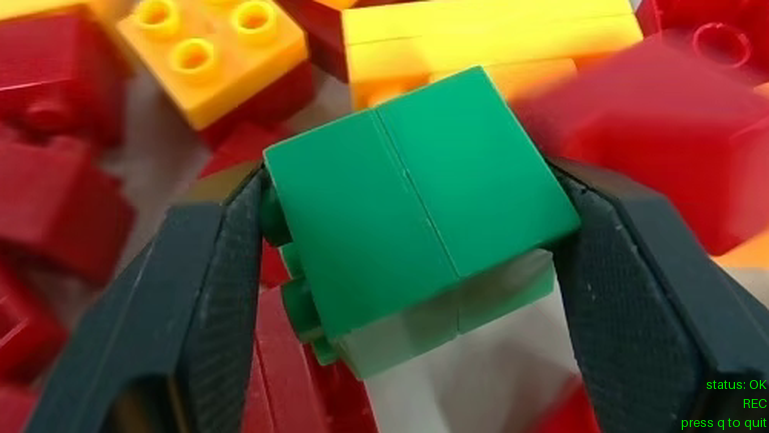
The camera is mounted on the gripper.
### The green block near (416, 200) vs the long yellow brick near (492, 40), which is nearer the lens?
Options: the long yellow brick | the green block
the green block

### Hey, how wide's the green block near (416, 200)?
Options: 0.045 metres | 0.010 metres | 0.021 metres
0.045 metres

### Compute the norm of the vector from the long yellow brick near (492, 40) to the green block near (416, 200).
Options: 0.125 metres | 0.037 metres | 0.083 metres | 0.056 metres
0.056 metres

